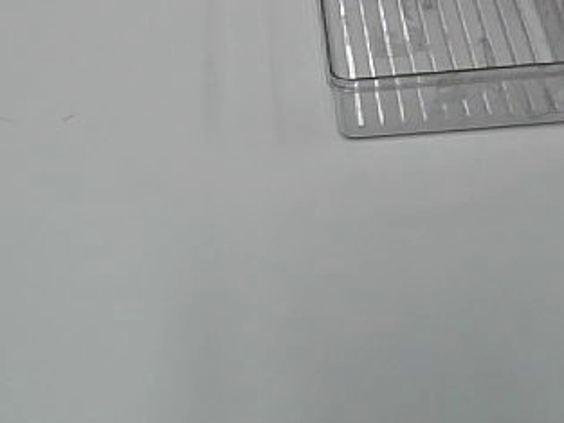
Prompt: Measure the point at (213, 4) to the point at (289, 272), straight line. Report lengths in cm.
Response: about 18.7 cm

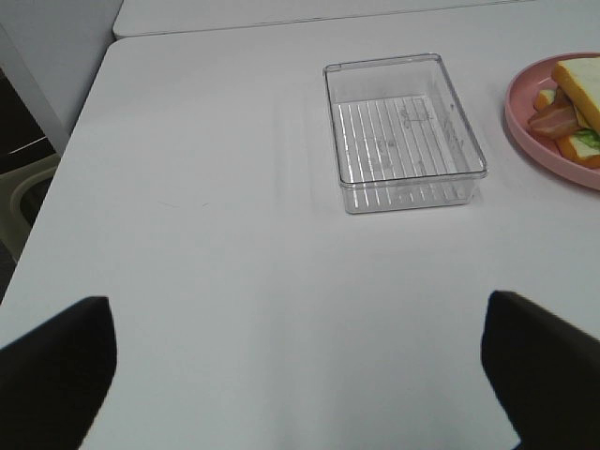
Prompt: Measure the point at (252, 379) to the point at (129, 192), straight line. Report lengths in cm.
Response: about 24.8 cm

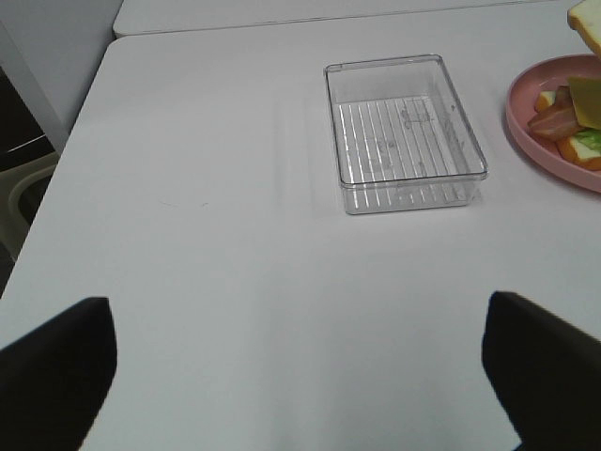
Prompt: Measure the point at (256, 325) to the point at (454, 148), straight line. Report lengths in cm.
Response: about 27.5 cm

